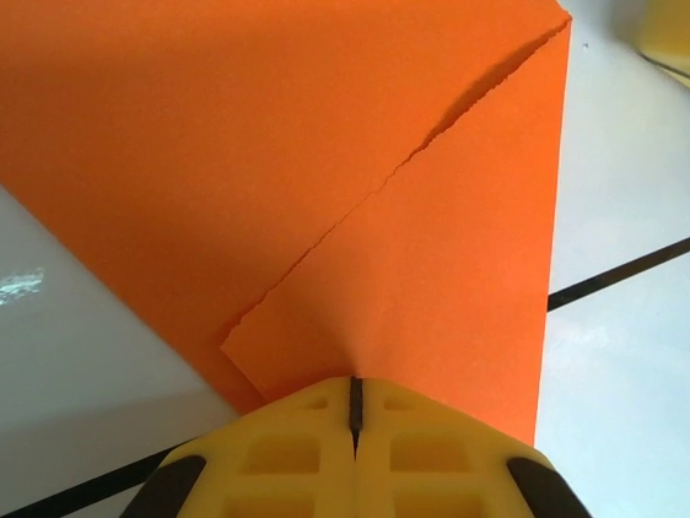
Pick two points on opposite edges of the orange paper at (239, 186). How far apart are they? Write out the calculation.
Real size ≈ 10.7 cm
Opposite edges: (4, 186), (555, 186)
Size in the image = 555 − 4 = 551 px
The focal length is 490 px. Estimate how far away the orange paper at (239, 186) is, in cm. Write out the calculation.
Distance from the camera = focal length × real size / size in the image = 490 × 10.7 / 551 = 9.5 cm
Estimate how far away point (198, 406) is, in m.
0.08
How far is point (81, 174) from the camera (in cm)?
7.5
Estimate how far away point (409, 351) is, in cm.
9.8
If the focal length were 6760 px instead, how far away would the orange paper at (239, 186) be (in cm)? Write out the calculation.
Distance from the camera = focal length × real size / size in the image = 6760 × 10.7 / 551 = 131.3 cm
